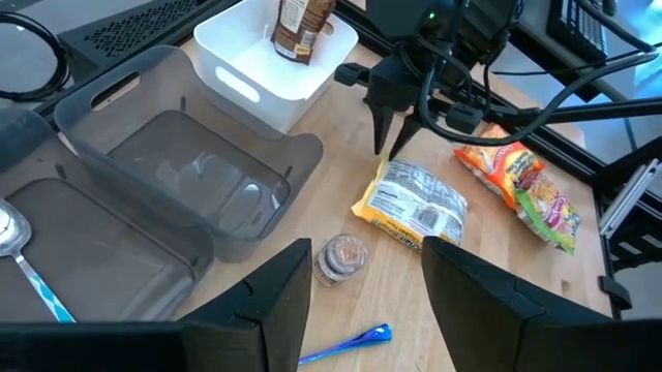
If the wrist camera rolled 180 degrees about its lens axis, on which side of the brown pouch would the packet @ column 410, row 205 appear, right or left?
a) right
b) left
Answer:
b
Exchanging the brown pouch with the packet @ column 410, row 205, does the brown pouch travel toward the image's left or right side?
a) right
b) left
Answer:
a
